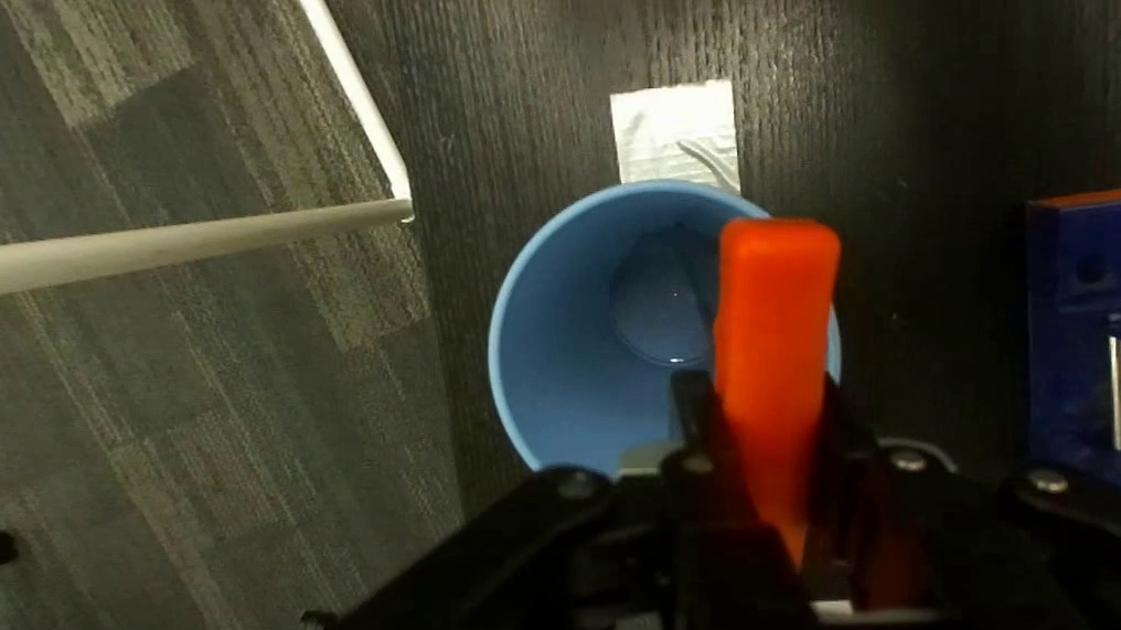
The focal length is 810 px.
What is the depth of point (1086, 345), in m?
0.31
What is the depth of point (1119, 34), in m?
0.31
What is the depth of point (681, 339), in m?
0.31
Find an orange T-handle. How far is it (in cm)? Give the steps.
Position in the image: (781, 252)
Edges: (716, 381), (823, 394)
Apparent size = √((823 - 716)² + (394 - 381)²) = 108 px
True size ≈ 1.9 cm
Depth = focal length × true size / apparent size = 810 × 1.9 / 108 = 14.2 cm
